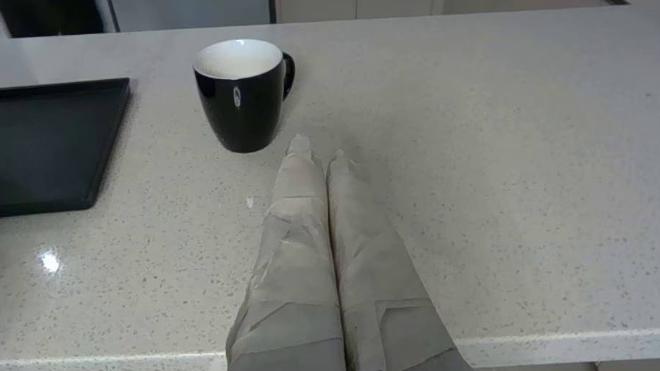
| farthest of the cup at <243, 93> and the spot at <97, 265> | cup at <243, 93> |
